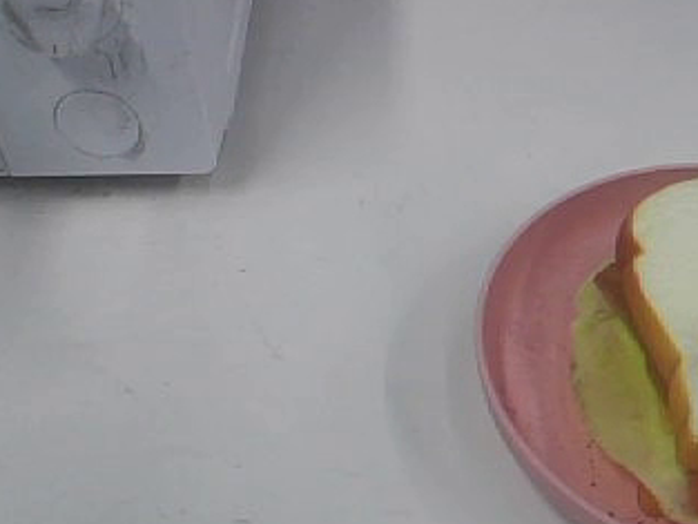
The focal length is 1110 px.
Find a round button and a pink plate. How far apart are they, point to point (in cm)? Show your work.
Round button: pixel (97, 123), depth ≈ 48.4 cm
Pink plate: pixel (527, 302), depth ≈ 46.8 cm
Offset across the image ≈ 20.1 cm
Depth offset = 48.4 - 46.8 = 1.6 cm
Total distance = √(offset across the image² + depth offset²) = √(20.1² + 1.6²) = 20.2 cm
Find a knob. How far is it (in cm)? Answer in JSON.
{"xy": [56, 1], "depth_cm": 42.1}
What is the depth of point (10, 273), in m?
0.49
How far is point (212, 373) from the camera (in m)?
0.46
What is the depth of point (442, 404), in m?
0.45
